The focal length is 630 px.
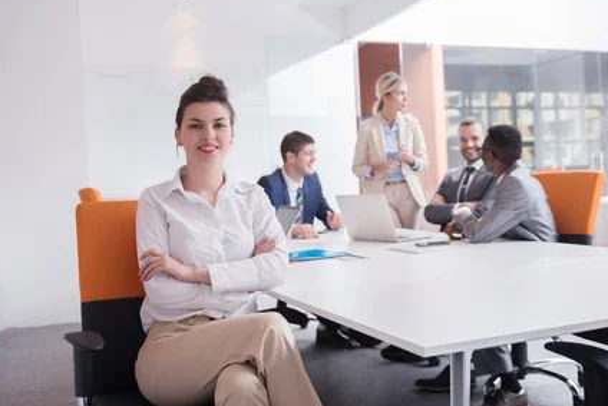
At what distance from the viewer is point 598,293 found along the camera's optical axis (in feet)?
5.94

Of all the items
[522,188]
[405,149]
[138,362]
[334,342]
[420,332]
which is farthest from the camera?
[405,149]

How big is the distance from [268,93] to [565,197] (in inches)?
184

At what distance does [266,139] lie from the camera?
736cm

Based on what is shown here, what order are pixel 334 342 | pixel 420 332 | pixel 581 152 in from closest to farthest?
pixel 420 332 < pixel 334 342 < pixel 581 152

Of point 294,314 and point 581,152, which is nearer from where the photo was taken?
point 294,314

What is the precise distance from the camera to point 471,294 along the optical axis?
6.14ft

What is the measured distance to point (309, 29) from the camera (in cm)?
765

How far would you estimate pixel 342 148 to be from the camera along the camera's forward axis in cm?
788

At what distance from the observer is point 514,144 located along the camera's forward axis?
3.17 meters

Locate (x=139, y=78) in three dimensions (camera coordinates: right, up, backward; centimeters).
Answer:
(-176, 134, -672)

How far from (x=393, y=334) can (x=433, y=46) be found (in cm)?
670

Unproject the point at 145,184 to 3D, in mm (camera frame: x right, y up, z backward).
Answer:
(-1705, 200, -6717)

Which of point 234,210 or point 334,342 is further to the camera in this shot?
point 334,342

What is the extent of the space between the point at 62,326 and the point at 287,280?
406 cm

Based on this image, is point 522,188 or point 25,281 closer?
point 522,188

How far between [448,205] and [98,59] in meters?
4.24

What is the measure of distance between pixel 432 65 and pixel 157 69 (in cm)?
328

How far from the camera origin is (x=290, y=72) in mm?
7566

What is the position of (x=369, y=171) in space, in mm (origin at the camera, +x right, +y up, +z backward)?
(546, 263, -5312)

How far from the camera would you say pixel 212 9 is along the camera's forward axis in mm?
7053

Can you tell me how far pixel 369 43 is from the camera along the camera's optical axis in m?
7.84

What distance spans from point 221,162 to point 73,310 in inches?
168
